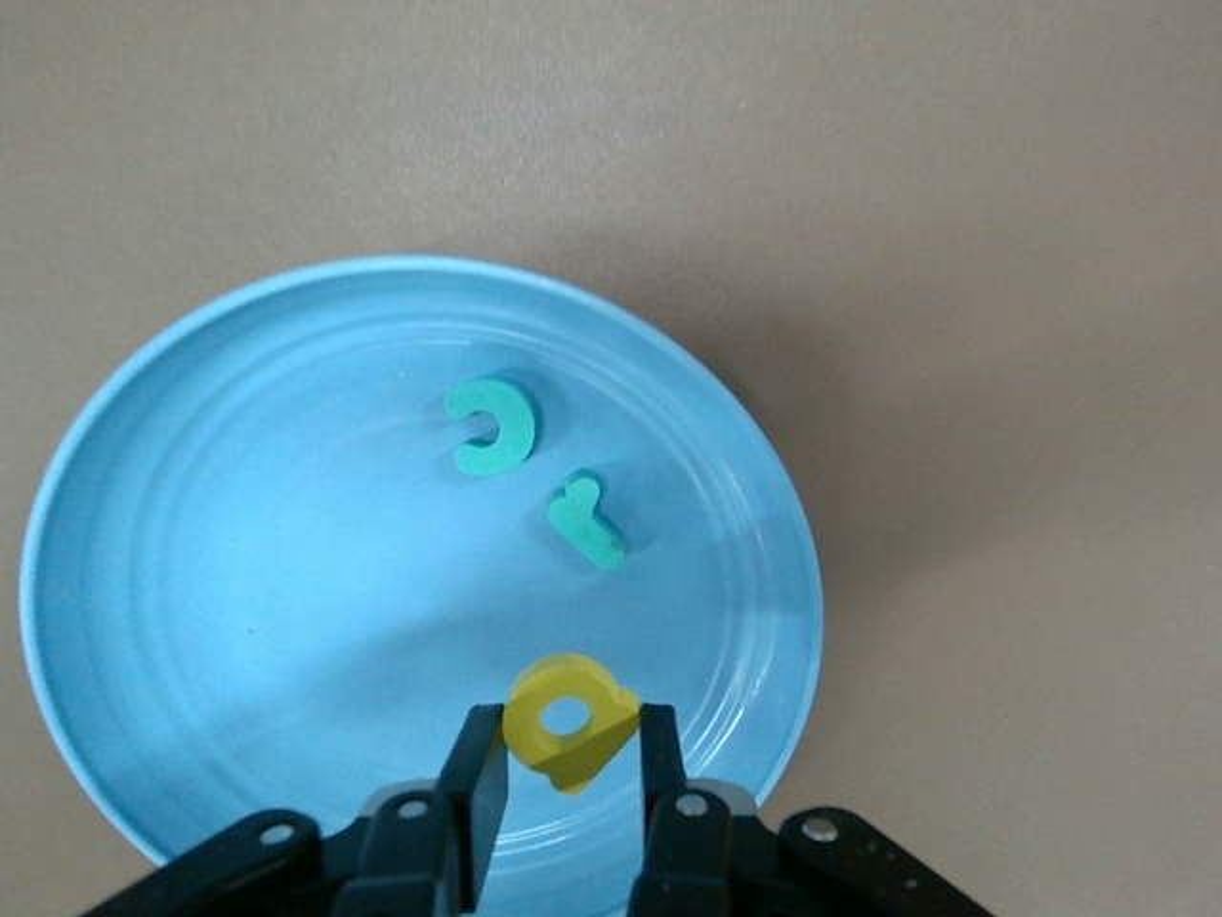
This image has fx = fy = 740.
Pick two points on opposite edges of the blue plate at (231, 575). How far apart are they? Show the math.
Physical size ~ 18.8 cm
Opposite edges: (20, 585), (801, 505)
Size in the image = sqrt((801 - 20)**2 + (585 - 505)**2) = 785 px
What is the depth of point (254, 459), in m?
0.191
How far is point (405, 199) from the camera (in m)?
0.180
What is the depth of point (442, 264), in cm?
16.4
